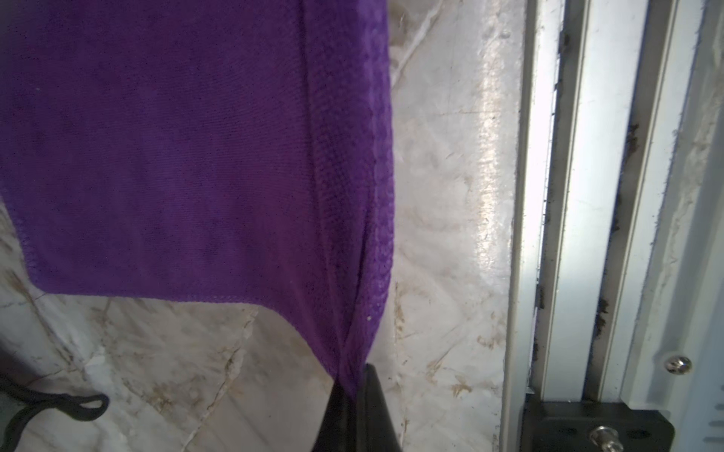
Measured from the camera, the cloth at pixel (176, 156) is 4.8 inches away.
In this image, the depth of pixel (417, 37) is roughly 4.2 inches.
When pixel (85, 353) and pixel (597, 354) are compared by camera distance, the farther is pixel (85, 353).
